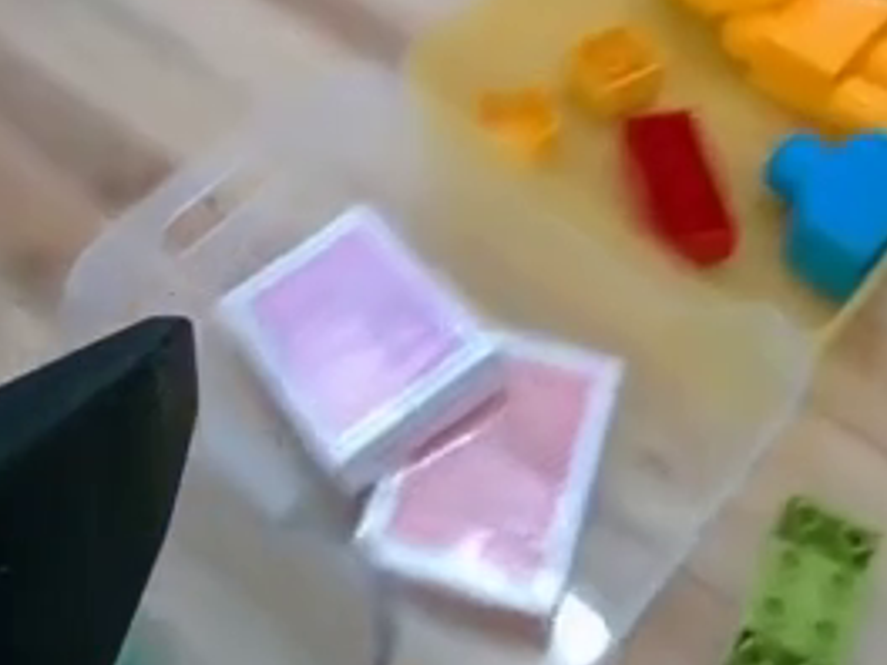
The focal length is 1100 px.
> Imagine arms parked at each side of the frame. Which arm, left or right, would need to stretch less to reach the small blue brick at pixel column 851, row 186?
Right.
> To separate the small blue brick at pixel column 851, row 186 from the pink-backed card pack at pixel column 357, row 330 by inserting the gripper between them, on which side of the pink-backed card pack does it enter in the image, left or right?
Right.
> Would a line sliding down from the top of the photo reach the small blue brick at pixel column 851, row 186 before the pink-backed card pack?
Yes.
> Sorting the pink-backed card pack and the small blue brick at pixel column 851, row 186 by pixel row counted from the top, largest first, which ends up first in the list: the small blue brick at pixel column 851, row 186 or the pink-backed card pack?
The pink-backed card pack.
